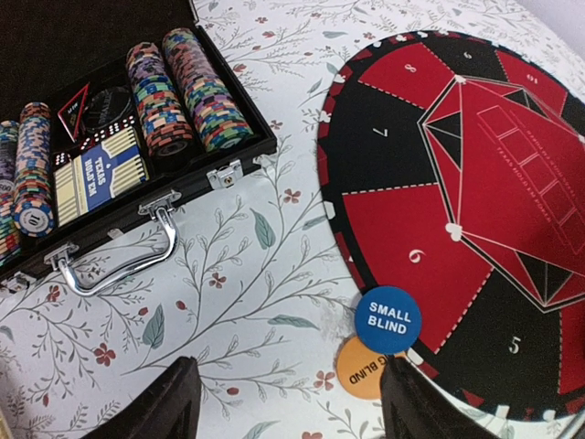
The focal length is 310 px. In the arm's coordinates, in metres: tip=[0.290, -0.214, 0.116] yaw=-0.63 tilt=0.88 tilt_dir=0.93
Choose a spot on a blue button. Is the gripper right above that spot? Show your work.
Blue button: pixel (388, 320)
Where the gripper would land: (289, 362)
Gap right in the image ≈ 0.068 m
Gap up in the image ≈ 0.026 m
Image right, in the arm's axes = (cos(yaw), sin(yaw)) = (cos(-0.63), sin(-0.63)) = (0.808, -0.589)
Image up, in the arm's axes = (-sin(yaw), cos(yaw)) = (0.589, 0.808)
Move = gap right * image right + gap up * image up = 0.068 * (0.808, -0.589) + 0.026 * (0.589, 0.808) = (0.070, -0.019) m
New position = tip + move = (0.290, -0.214) + (0.070, -0.019) = (0.360, -0.233) m
Length of the move = sqrt(0.070^2 + (-0.019)^2) = 0.073 m
Lined up (within 0.02 m)? 0.073 >= 0.02, so no
